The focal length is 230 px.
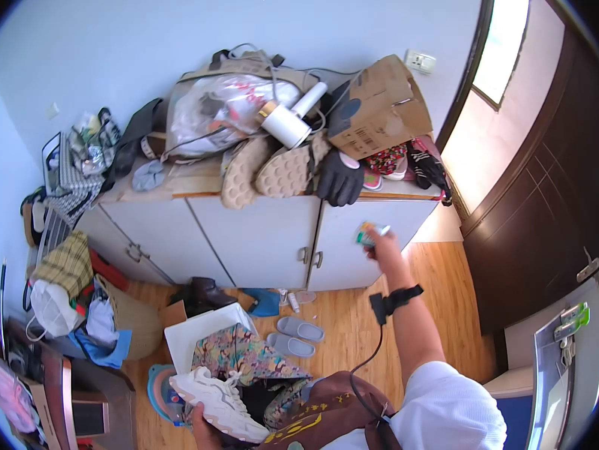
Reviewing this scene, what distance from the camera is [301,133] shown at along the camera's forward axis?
21.27 inches

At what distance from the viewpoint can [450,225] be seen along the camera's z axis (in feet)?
5.08

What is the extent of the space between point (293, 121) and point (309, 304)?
1.02 metres

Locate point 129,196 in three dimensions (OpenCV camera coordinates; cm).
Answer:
(-52.6, -9.0, 56.8)

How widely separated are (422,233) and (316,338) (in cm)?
105.7

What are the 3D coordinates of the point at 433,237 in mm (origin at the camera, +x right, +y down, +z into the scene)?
(999, 86, 1496)

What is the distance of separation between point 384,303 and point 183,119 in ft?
2.10

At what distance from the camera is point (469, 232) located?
1.41 meters

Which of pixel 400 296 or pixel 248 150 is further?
pixel 248 150

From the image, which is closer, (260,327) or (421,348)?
(421,348)

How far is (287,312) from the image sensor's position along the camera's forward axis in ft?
4.01

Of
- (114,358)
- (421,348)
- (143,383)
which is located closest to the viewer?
(421,348)

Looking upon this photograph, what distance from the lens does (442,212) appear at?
63.78 inches

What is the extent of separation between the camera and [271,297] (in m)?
1.23

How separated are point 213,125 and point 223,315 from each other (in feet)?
2.48

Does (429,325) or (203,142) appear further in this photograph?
(203,142)

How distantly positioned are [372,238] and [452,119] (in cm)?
65.7

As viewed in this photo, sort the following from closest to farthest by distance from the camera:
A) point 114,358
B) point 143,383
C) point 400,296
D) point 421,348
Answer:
point 421,348 → point 400,296 → point 114,358 → point 143,383

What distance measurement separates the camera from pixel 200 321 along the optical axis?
2.895 ft

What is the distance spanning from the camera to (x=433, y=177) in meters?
0.60

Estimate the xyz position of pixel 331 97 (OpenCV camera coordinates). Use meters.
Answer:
(0.105, -0.406, 0.651)

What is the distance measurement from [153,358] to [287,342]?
0.81 meters

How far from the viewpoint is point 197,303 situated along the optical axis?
3.487ft
